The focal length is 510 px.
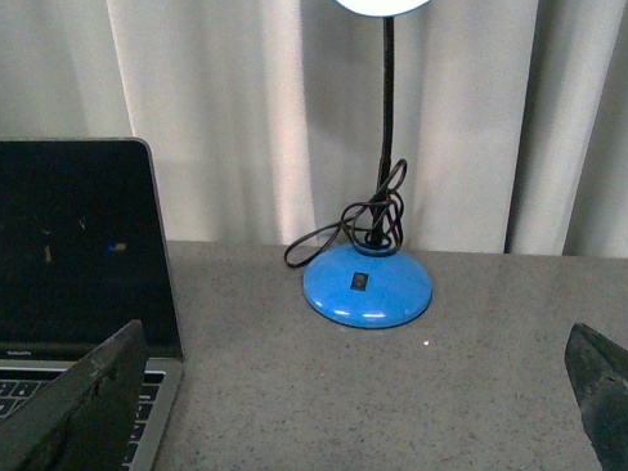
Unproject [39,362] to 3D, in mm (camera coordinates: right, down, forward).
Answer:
(-251, 116, 463)

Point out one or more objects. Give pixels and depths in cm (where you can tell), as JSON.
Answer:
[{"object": "blue lamp", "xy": [368, 285], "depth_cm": 52.5}, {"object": "black cord", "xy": [342, 229]}]

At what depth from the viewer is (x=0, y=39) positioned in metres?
0.54

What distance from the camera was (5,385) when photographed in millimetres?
440

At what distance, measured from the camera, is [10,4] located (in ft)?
1.73

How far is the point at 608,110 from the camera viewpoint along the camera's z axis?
55.4cm

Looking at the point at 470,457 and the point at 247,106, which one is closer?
the point at 470,457

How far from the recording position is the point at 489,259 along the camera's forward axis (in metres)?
0.62

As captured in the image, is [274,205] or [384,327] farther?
[274,205]

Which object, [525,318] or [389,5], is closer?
[389,5]

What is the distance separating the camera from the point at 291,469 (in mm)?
378

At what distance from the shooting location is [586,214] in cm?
62.2

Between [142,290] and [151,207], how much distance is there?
0.243 feet

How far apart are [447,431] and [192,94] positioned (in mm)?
414

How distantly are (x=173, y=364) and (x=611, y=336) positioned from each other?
1.378ft

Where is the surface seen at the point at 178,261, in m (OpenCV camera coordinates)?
(-0.162, 0.031, 0.610)

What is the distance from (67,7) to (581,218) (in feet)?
2.09

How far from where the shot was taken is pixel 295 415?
0.42m
